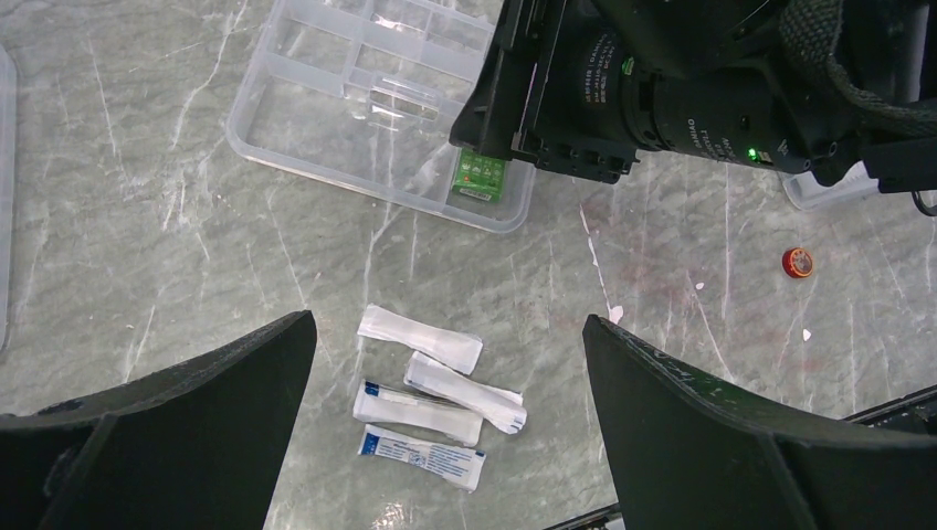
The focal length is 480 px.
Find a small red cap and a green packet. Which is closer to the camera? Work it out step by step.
Small red cap: at (795, 260), depth ≈ 40.1 cm
Green packet: at (480, 170), depth ≈ 33.7 cm
Depths: 33.7 < 40.1
Closer to the camera: green packet
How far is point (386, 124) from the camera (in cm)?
35.1
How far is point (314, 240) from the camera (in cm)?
32.4
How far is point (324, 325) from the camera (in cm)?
31.5
